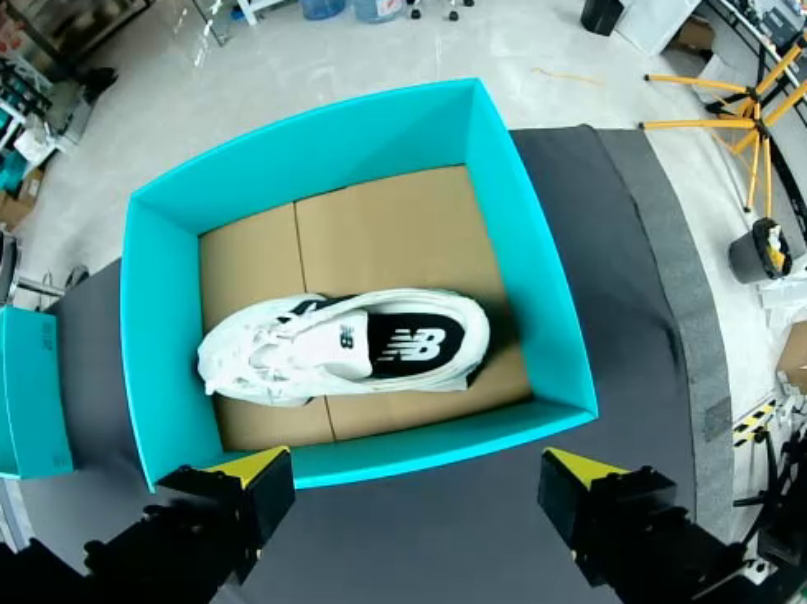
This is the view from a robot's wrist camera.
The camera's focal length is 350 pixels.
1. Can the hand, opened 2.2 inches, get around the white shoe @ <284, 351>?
no
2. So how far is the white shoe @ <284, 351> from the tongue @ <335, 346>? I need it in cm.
4.8 centimeters
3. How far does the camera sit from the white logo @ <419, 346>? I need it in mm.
306 millimeters
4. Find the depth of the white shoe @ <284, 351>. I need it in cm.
27.1 centimeters
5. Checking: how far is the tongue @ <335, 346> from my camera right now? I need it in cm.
26.3 centimeters
